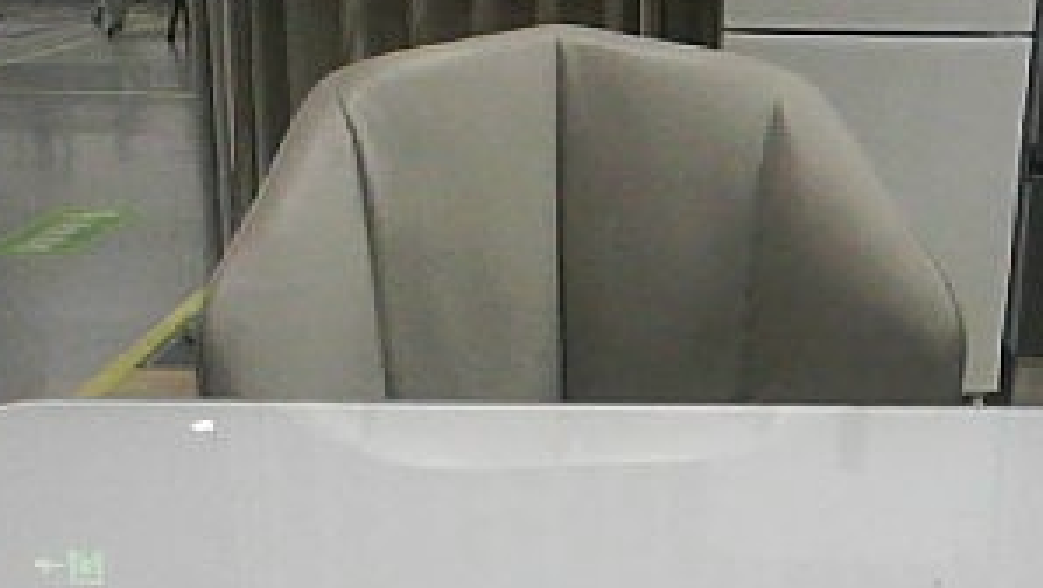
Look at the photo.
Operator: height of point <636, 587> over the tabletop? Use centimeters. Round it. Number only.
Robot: 0
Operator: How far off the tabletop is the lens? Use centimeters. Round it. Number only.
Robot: 26
